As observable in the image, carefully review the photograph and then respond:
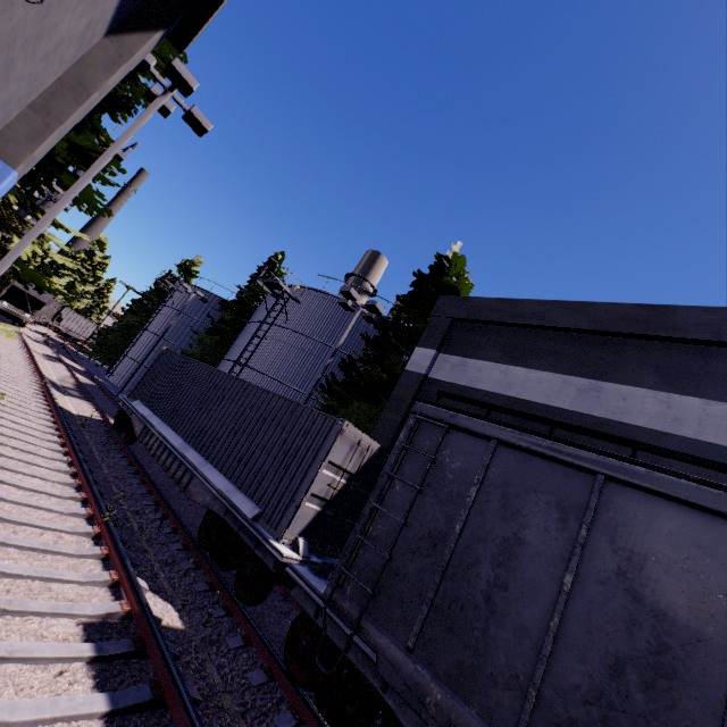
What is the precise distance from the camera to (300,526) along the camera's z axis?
728 cm

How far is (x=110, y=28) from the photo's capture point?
22.1ft

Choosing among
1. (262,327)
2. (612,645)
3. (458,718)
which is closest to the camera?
(612,645)

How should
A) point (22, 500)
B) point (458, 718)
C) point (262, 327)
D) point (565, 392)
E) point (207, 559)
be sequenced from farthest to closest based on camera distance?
point (262, 327) > point (565, 392) > point (207, 559) > point (22, 500) > point (458, 718)

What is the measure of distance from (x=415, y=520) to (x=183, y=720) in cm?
341

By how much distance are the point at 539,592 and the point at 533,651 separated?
564mm

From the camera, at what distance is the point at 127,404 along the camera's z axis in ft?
47.7

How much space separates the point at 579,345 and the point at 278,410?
8.76 m

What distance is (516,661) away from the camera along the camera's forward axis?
3908mm

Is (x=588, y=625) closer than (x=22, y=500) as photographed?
Yes

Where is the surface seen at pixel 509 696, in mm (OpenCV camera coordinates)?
(1524, 3481, 3795)

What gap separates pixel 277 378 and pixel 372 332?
19.8ft

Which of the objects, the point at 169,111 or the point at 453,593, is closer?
the point at 453,593

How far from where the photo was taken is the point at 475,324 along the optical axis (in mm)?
13195

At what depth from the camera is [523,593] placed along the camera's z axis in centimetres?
418

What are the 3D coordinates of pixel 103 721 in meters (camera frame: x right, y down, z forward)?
(-2.62, 3.62, 3.67)

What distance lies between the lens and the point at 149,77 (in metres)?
10.6

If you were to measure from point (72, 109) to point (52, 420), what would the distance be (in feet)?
32.5

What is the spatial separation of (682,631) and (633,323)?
8614mm

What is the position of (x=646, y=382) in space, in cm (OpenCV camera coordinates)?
(717, 47, 920)

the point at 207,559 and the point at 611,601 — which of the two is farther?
the point at 207,559

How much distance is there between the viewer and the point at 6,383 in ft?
45.3

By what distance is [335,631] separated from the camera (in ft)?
17.4
